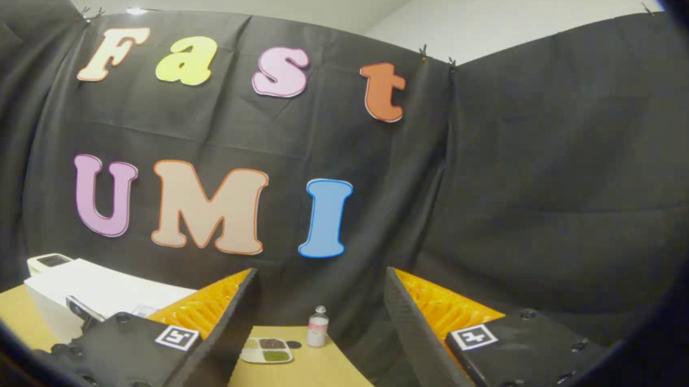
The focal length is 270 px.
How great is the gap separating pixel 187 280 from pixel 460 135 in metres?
1.197

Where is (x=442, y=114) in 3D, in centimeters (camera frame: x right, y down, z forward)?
(43.1, -37.5, 101.1)

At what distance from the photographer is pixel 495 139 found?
31.42 inches

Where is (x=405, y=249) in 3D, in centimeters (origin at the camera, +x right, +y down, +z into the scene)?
(24.6, 26.1, 100.7)

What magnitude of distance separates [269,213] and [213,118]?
0.408 metres

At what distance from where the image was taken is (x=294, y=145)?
85.2 centimetres

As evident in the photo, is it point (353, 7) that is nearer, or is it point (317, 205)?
point (317, 205)

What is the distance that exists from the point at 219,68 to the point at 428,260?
114.2cm

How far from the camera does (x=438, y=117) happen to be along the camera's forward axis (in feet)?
3.306

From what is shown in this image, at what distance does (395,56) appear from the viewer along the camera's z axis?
3.184ft

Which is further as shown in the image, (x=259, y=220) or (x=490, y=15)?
(x=490, y=15)

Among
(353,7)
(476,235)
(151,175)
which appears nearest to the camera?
(151,175)

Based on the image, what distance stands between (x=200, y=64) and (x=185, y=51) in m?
0.111

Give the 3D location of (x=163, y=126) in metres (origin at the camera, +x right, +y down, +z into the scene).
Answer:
(-0.607, -0.235, 0.684)

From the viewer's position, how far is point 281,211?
0.847m

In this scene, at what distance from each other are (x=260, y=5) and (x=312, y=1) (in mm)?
526

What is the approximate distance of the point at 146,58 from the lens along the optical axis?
631mm

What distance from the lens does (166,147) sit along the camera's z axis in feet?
2.275

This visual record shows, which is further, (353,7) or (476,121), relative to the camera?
(353,7)

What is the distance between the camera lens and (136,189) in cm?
65.1

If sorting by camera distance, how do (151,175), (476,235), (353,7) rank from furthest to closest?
(353,7) > (476,235) > (151,175)

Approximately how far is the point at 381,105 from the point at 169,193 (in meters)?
0.849

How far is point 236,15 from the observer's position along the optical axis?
29.62 inches
